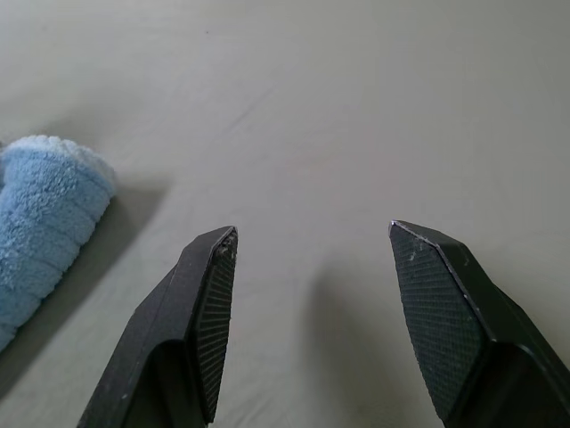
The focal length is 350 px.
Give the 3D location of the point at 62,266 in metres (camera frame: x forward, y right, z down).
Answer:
(0.144, -0.090, 0.022)

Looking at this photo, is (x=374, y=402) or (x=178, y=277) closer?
(x=178, y=277)

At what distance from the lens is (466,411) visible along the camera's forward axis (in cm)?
6.3

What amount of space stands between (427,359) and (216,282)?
0.162 feet

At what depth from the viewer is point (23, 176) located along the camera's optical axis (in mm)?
144

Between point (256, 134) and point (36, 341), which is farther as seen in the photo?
point (256, 134)

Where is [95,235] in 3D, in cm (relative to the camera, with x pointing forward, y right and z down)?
(16.3, -8.6, 1.0)

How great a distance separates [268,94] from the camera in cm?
22.4

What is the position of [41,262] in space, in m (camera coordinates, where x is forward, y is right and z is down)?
(0.136, -0.093, 0.019)

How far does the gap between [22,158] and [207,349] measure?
5.50 inches

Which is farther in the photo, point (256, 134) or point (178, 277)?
point (256, 134)

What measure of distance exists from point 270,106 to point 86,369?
16.3cm

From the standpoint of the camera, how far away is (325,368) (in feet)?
0.352

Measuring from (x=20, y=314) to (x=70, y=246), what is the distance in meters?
0.030

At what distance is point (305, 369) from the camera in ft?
0.354

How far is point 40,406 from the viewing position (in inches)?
4.58

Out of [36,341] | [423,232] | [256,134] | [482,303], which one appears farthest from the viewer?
[256,134]

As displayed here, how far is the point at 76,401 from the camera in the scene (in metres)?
0.115

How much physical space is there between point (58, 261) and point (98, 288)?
1.9cm

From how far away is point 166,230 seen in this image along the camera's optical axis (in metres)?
0.155

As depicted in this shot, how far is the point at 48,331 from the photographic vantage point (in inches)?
5.33

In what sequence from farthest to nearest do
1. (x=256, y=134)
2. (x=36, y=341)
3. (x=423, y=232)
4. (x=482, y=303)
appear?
(x=256, y=134) > (x=36, y=341) > (x=423, y=232) > (x=482, y=303)
